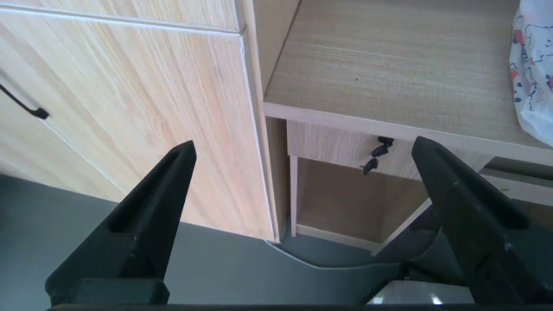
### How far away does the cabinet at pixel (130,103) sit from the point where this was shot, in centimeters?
about 43.2 cm

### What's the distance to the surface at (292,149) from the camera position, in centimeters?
about 49.2 cm

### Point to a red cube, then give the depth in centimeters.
no red cube in this image

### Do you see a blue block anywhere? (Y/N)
N

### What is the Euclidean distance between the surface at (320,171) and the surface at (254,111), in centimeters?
about 60.2 cm

